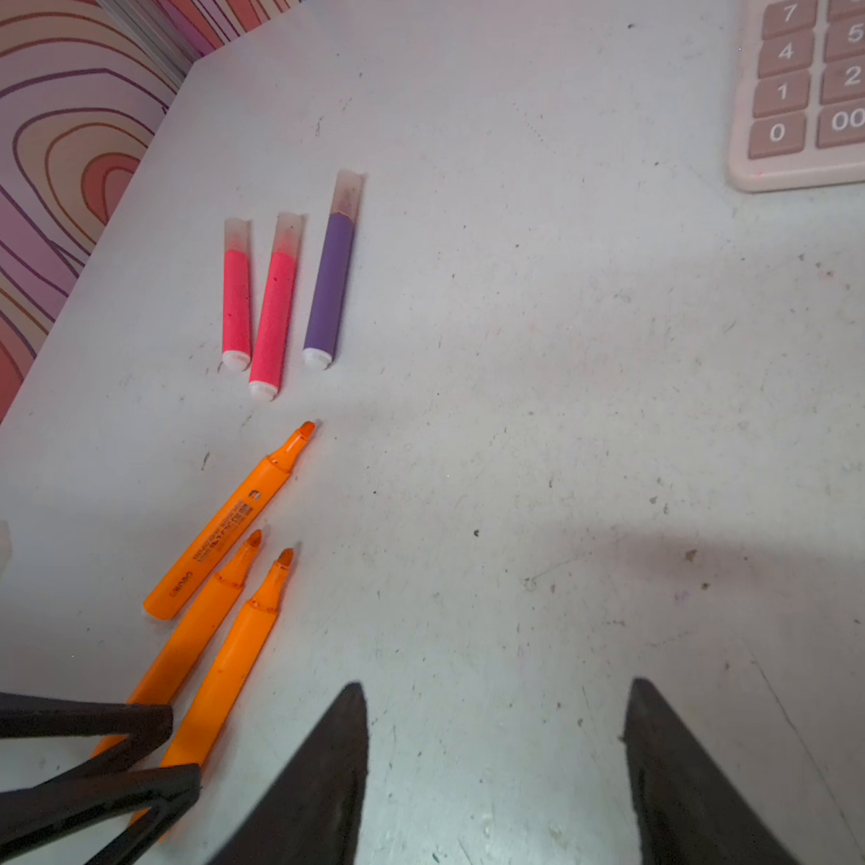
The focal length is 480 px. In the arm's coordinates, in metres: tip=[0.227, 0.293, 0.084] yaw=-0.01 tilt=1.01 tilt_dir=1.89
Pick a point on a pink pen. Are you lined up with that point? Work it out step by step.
Pink pen: at (267, 370)
Going straight down, the gripper lands at: (587, 700)
Gap right in the picture ≈ -0.165 m
Gap up in the picture ≈ 0.155 m
Picture right, in the arm's axes = (cos(yaw), sin(yaw)) = (cos(-0.01), sin(-0.01)) = (1.000, -0.010)
Picture up, in the arm's axes = (-sin(yaw), cos(yaw)) = (0.010, 1.000)
Move = gap right × picture right + gap up × picture up = -0.165 × (1.000, -0.010) + 0.155 × (0.010, 1.000) = (-0.163, 0.157) m
Goal = tip + move = (0.227, 0.293) + (-0.163, 0.157) = (0.064, 0.450) m
Distance to move = √((-0.163)² + 0.157²) = 0.226 m
Lined up (within 0.02 m)? 0.226 ≥ 0.02, so no
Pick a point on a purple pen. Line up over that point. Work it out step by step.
Purple pen: at (325, 313)
Going straight down, the gripper lands at: (587, 700)
Gap right in the picture ≈ -0.126 m
Gap up in the picture ≈ 0.179 m
Picture right, in the arm's axes = (cos(yaw), sin(yaw)) = (cos(-0.01), sin(-0.01)) = (1.000, -0.010)
Picture up, in the arm's axes = (-sin(yaw), cos(yaw)) = (0.010, 1.000)
Move = gap right × picture right + gap up × picture up = -0.126 × (1.000, -0.010) + 0.179 × (0.010, 1.000) = (-0.124, 0.180) m
Goal = tip + move = (0.227, 0.293) + (-0.124, 0.180) = (0.103, 0.473) m
Distance to move = √((-0.124)² + 0.180²) = 0.219 m
Already lined up (within 0.02 m)? 0.219 ≥ 0.02, so no
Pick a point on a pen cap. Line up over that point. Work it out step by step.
Pen cap: at (349, 182)
Going straight down, the gripper lands at: (587, 700)
Gap right in the picture ≈ -0.123 m
Gap up in the picture ≈ 0.277 m
Picture right, in the arm's axes = (cos(yaw), sin(yaw)) = (cos(-0.01), sin(-0.01)) = (1.000, -0.010)
Picture up, in the arm's axes = (-sin(yaw), cos(yaw)) = (0.010, 1.000)
Move = gap right × picture right + gap up × picture up = -0.123 × (1.000, -0.010) + 0.277 × (0.010, 1.000) = (-0.120, 0.278) m
Goal = tip + move = (0.227, 0.293) + (-0.120, 0.278) = (0.107, 0.571) m
Distance to move = √((-0.120)² + 0.278²) = 0.303 m
Already lined up (within 0.02 m)? 0.303 ≥ 0.02, so no
